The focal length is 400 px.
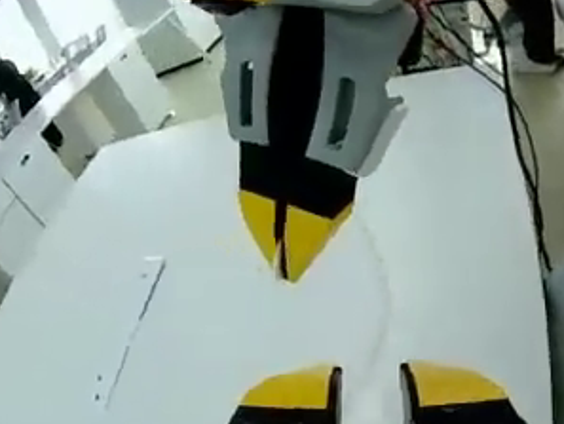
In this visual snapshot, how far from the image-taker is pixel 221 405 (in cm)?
44.6

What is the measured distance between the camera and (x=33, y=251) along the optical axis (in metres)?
0.97

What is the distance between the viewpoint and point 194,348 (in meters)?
0.52

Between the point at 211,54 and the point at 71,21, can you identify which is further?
the point at 71,21

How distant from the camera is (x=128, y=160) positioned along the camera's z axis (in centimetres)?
106.3

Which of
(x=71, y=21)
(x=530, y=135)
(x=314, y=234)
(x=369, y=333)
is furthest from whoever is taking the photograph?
(x=71, y=21)

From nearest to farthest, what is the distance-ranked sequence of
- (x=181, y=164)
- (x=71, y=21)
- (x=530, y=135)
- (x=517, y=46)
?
1. (x=181, y=164)
2. (x=530, y=135)
3. (x=517, y=46)
4. (x=71, y=21)

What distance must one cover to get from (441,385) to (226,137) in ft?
2.77

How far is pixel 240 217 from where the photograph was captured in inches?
26.40

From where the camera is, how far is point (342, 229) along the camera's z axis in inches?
21.78

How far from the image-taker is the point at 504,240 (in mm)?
423

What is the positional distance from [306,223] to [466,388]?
9.7 centimetres

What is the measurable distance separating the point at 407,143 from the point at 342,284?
265 mm

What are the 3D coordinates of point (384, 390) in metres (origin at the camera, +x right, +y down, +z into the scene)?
(0.097, 0.186, 0.376)

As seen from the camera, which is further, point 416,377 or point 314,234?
point 314,234

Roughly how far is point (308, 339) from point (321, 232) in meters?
0.33

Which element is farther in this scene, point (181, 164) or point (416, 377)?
point (181, 164)

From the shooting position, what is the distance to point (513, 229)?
426mm

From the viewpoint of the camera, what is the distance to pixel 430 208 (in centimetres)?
50.8

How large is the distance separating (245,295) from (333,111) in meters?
0.44

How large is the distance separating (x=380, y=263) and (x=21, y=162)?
7.999 ft

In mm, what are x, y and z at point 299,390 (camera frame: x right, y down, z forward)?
(3, 45, 94)

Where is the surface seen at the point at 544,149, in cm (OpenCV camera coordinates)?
(106.6, -24.7, 138.2)
